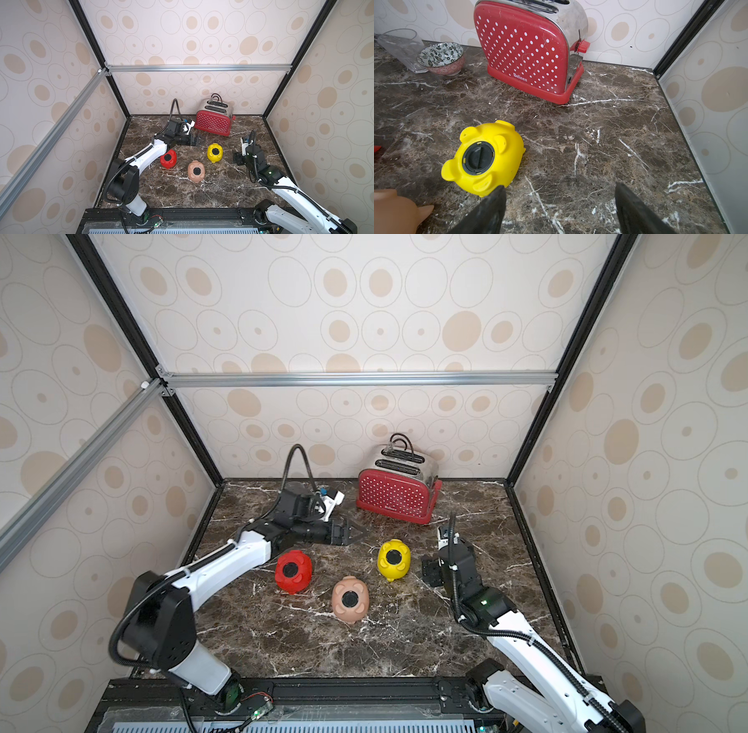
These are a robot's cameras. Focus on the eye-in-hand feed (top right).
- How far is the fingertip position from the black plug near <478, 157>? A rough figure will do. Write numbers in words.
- one hundred sixty-six millimetres
